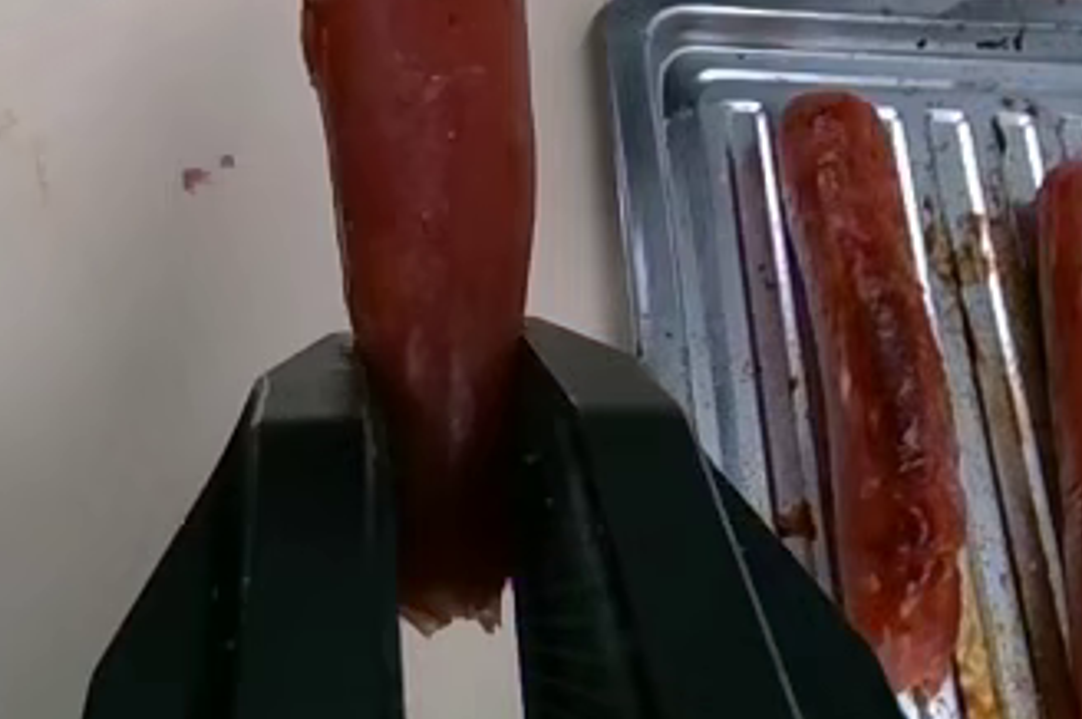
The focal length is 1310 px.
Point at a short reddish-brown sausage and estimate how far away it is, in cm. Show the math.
Pixel: (417, 93)
Opposite edges: (306, 54), (527, 42)
Span in the image = √((527 − 306)² + (54 − 42)²) = 221 px
Physical span ≈ 1.6 cm
Distance = focal length × physical span / span in the image = 1310 × 1.6 / 221 = 9.5 cm
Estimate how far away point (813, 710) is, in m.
0.061
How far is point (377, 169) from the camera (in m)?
0.088
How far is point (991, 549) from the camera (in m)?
0.202
